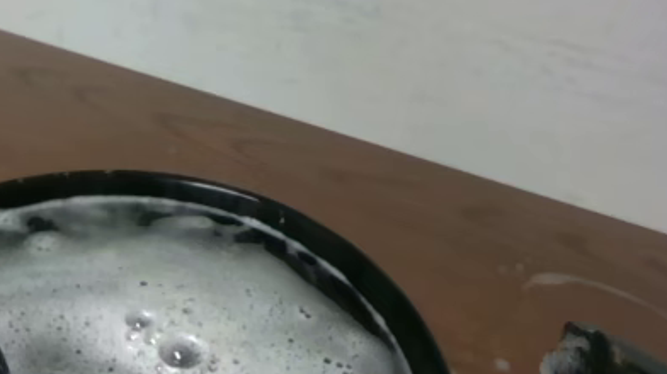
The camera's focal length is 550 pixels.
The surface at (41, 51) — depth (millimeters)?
668
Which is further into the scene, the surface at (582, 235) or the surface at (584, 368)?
surface at (582, 235)
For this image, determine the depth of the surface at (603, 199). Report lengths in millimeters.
611
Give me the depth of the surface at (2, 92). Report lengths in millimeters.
546
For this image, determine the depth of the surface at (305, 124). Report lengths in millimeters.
646
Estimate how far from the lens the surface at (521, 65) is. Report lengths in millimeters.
569
